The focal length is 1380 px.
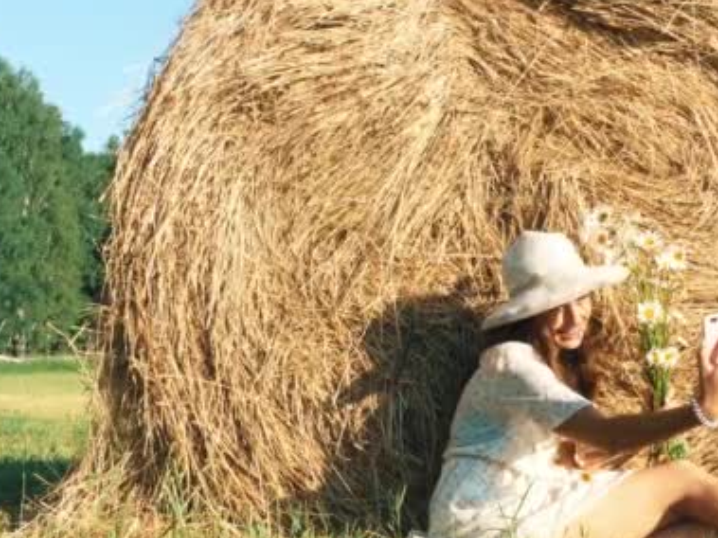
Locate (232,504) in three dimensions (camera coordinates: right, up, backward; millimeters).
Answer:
(-444, -826, -4856)

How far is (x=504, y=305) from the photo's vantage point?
444 cm

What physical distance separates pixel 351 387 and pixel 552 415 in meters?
0.96

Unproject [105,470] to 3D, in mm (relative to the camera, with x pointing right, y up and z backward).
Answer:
(-924, -735, -5065)

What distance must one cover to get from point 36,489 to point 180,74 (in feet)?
7.60

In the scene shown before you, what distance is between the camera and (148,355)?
16.0 feet

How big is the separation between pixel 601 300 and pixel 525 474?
854 mm

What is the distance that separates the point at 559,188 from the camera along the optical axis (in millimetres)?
4887

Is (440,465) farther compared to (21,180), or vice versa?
(21,180)

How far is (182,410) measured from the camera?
4.85 meters

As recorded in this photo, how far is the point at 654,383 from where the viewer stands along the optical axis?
179 inches

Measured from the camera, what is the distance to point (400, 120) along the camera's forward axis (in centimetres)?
499

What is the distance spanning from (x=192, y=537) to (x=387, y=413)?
0.79 metres

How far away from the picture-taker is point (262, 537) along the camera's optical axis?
455 cm

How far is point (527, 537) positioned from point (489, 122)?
1.74 m

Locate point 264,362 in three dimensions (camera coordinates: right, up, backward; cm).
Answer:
(-33, -33, -485)

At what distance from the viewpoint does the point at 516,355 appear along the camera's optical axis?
4.21 meters

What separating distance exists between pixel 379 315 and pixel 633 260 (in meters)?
0.90

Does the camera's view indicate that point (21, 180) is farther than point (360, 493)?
Yes

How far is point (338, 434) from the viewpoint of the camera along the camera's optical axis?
15.8 feet

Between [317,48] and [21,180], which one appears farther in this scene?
[21,180]
